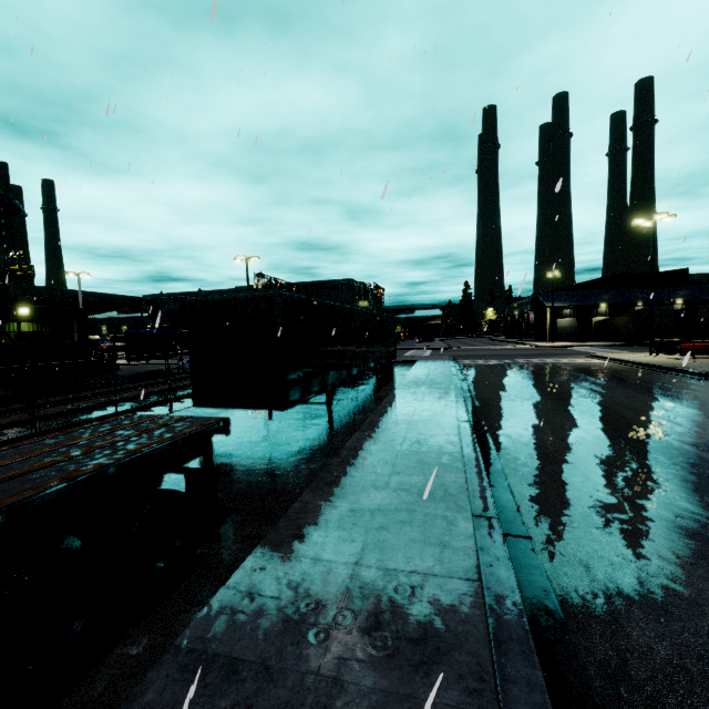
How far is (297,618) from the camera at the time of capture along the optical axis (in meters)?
3.12

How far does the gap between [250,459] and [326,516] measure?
426 centimetres

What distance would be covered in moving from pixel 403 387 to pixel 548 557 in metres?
11.5

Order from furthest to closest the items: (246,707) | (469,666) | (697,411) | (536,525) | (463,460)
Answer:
(697,411)
(463,460)
(536,525)
(469,666)
(246,707)

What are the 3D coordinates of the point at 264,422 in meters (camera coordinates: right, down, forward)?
(-3.07, 2.32, 12.05)

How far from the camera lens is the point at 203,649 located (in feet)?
9.31

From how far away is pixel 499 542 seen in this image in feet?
13.4

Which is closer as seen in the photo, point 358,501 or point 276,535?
point 276,535

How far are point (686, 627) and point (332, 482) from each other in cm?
434

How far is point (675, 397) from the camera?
13070 millimetres

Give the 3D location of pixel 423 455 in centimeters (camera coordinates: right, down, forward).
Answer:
(138, 202, 705)

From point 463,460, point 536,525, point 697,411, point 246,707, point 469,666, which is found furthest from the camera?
point 697,411

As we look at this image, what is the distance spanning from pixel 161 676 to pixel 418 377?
55.9 ft

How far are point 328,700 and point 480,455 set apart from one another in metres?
5.20

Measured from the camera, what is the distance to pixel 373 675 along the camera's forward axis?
258cm

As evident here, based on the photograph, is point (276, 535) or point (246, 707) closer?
point (246, 707)

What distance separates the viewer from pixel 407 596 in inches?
131

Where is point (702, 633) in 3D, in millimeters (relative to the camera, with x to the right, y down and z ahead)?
(3092, 2473, 3146)

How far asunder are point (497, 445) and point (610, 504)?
2928 millimetres

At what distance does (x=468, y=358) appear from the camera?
1303 inches

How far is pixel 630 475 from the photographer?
6.45m

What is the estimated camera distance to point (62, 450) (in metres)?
4.41

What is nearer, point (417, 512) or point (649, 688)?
point (649, 688)
